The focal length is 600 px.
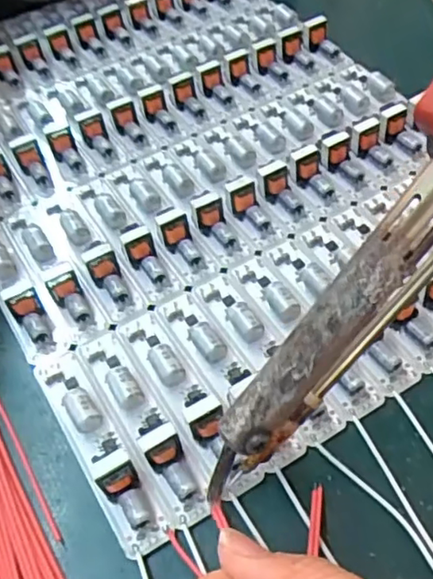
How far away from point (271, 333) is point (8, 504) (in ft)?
0.318

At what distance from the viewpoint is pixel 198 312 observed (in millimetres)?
214

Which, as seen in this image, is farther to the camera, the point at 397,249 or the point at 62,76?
the point at 62,76

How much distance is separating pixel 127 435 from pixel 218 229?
87 millimetres

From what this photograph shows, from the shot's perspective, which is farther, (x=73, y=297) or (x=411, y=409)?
(x=73, y=297)

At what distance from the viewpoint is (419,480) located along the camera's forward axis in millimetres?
168

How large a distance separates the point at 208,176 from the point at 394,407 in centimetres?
12.6

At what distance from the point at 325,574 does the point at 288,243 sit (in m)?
0.132

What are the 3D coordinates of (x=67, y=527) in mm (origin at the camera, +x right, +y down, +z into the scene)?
(-43, 69, 173)

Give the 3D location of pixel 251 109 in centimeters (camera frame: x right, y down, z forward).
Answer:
(1.7, -8.2, 28.7)

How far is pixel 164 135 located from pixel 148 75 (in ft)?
0.153

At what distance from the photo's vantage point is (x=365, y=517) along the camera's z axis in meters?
0.162

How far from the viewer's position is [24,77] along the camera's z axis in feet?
1.074

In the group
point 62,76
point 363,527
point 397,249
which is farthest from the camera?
point 62,76

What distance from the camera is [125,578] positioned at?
0.528ft

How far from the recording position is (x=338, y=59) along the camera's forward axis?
0.300 metres

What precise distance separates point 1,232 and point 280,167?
0.114 m

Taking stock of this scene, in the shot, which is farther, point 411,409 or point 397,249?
point 411,409

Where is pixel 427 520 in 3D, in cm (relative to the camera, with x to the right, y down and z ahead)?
(5.9, 6.5, 16.0)

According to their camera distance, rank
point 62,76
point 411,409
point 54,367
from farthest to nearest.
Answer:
1. point 62,76
2. point 54,367
3. point 411,409

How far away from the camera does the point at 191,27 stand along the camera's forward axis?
0.338 metres

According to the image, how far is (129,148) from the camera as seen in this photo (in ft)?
0.904

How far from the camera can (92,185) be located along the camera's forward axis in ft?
0.875
